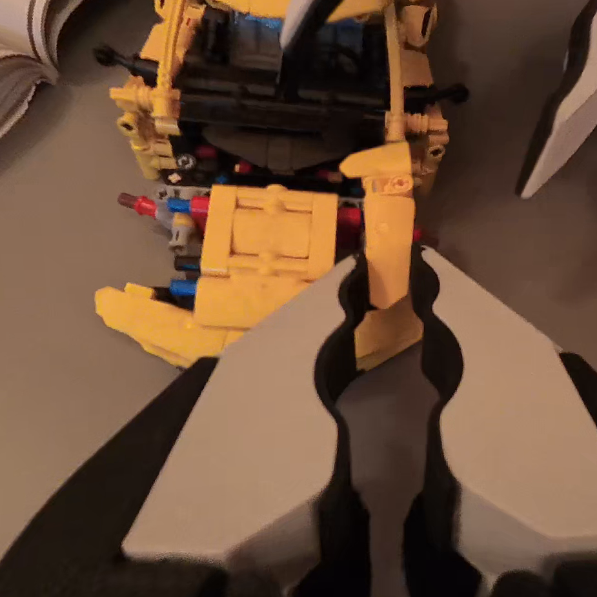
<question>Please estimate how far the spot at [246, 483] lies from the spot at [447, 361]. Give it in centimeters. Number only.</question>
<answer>4.5</answer>
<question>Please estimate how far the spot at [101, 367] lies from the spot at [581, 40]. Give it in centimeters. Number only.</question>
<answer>18.1</answer>
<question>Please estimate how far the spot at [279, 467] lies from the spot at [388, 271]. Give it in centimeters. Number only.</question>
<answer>7.8</answer>
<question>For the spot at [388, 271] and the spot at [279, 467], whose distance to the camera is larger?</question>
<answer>spot at [388, 271]</answer>
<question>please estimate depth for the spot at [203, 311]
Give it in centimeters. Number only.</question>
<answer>16.2</answer>
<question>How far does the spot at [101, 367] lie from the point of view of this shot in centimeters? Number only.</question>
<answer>19.4</answer>
